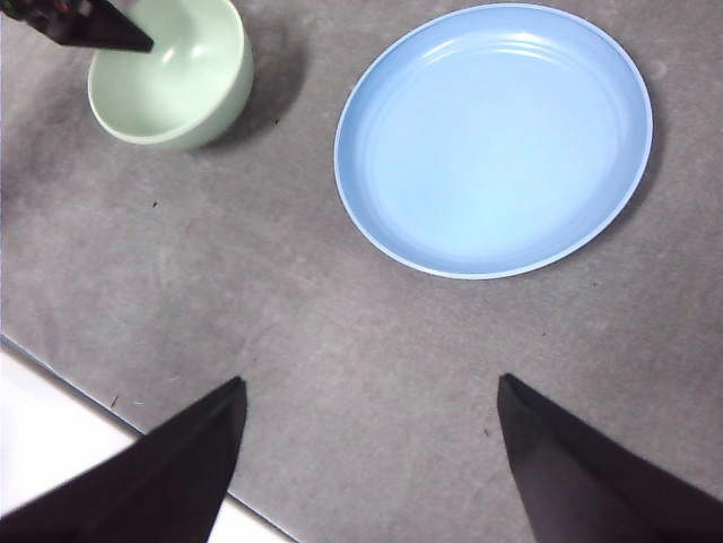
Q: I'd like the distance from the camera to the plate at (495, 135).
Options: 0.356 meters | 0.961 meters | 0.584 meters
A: 0.356 meters
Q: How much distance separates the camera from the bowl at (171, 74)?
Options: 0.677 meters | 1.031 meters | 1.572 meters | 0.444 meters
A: 0.444 meters
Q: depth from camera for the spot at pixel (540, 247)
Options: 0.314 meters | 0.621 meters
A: 0.314 meters
